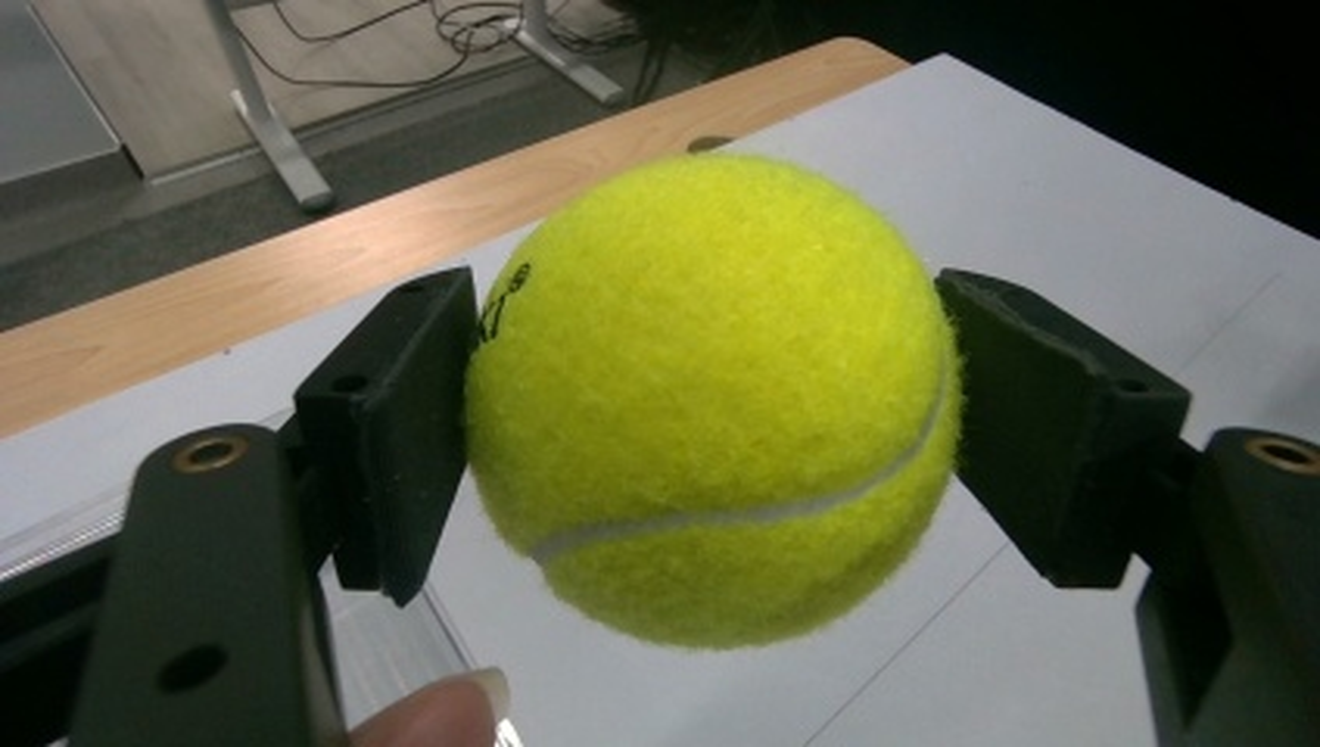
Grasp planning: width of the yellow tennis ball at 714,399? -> 0.069 m.
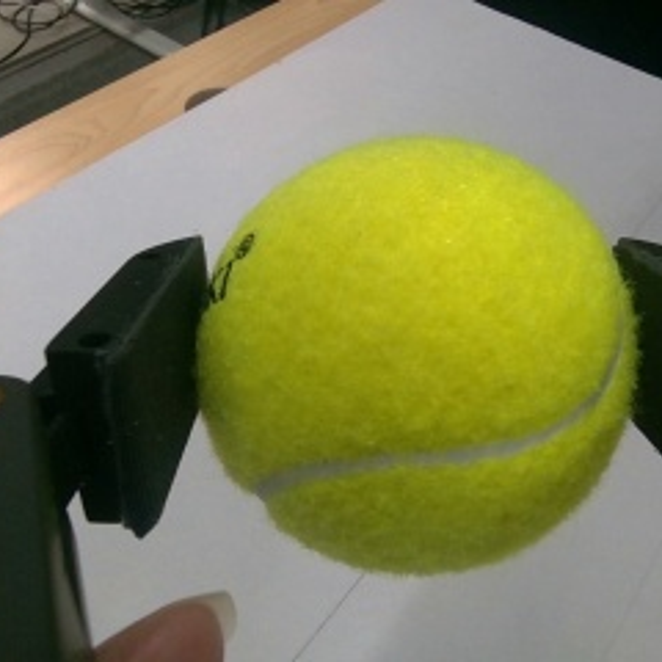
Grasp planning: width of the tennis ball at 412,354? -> 0.069 m.
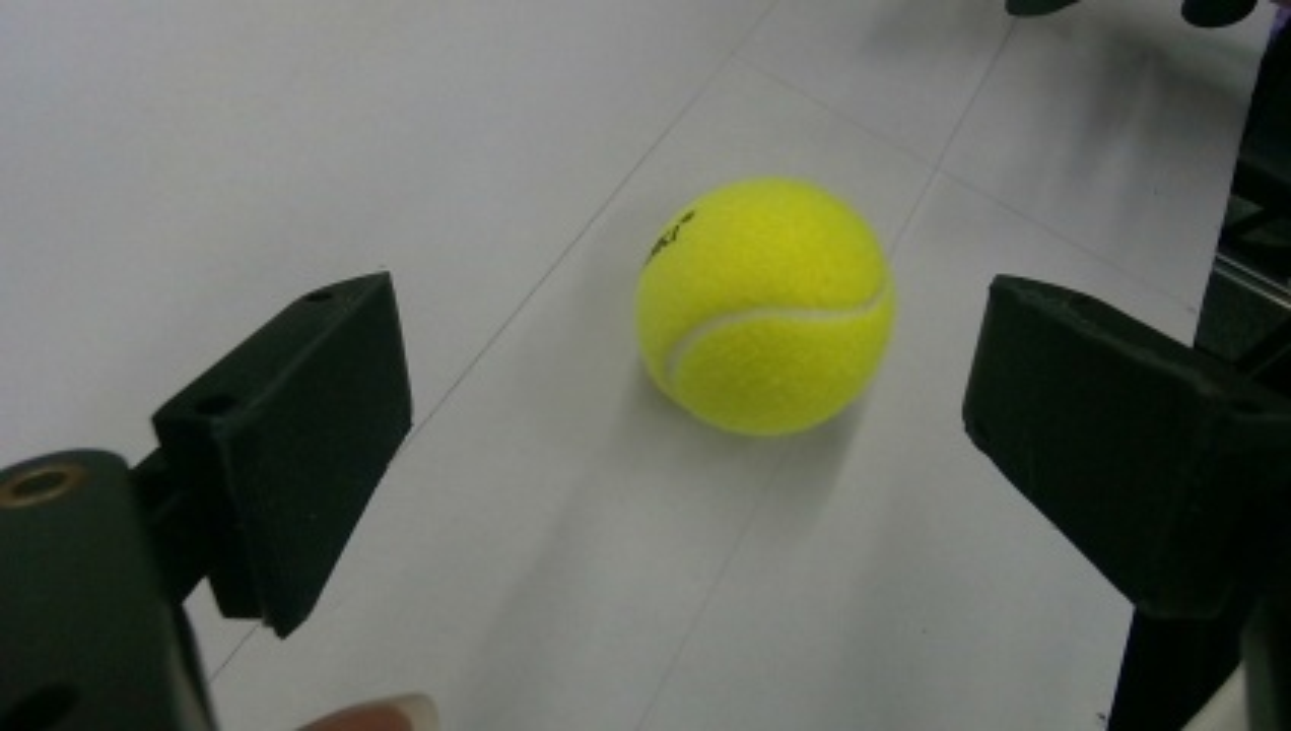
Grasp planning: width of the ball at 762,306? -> 0.062 m.
